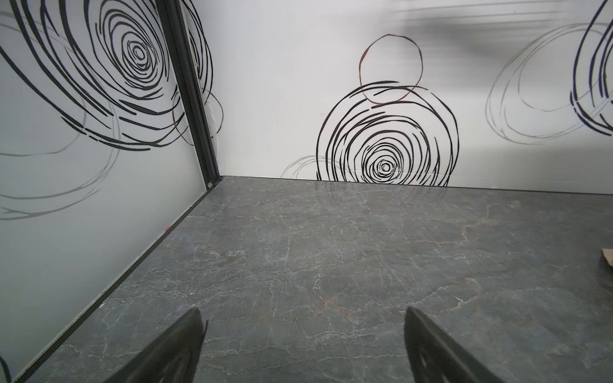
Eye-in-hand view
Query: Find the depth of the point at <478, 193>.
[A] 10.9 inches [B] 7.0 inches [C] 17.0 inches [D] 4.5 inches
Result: [C]
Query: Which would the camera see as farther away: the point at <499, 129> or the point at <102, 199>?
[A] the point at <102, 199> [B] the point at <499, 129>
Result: [B]
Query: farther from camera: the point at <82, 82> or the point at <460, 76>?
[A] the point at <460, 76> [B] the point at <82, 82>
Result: [A]
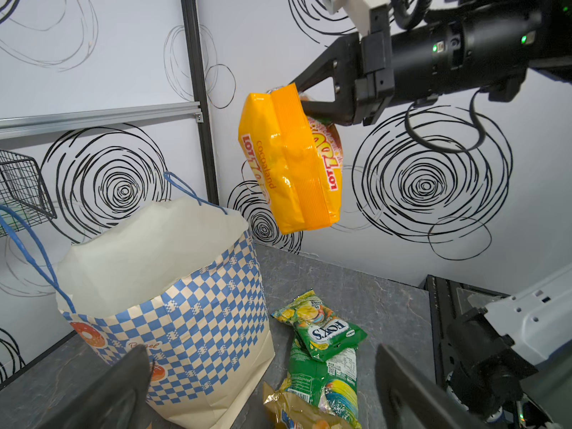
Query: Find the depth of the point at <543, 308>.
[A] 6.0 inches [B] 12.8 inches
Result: [B]
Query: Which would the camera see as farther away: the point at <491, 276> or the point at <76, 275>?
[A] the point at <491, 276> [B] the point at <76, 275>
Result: [A]
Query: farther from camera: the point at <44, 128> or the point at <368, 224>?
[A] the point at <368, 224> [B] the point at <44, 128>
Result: [A]
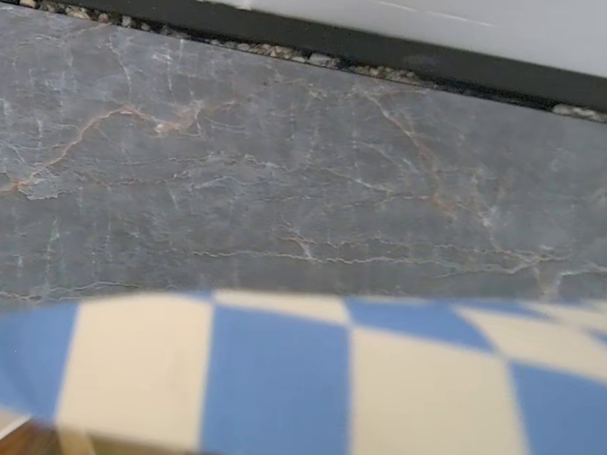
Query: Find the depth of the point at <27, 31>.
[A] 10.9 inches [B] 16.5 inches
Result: [A]
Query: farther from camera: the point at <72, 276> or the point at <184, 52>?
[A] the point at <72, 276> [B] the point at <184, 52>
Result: [B]
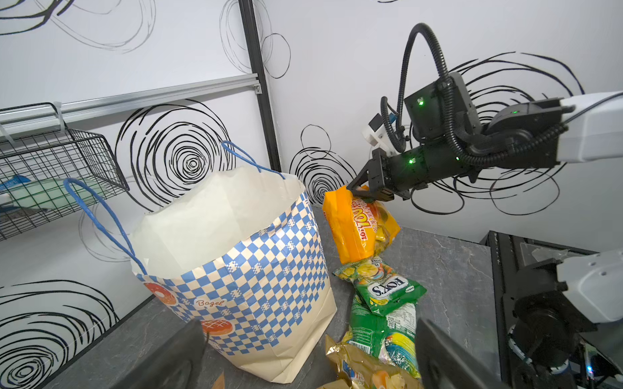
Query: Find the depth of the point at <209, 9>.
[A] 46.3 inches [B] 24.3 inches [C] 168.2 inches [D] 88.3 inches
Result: [B]
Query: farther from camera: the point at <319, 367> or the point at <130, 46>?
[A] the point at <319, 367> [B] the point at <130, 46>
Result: [B]
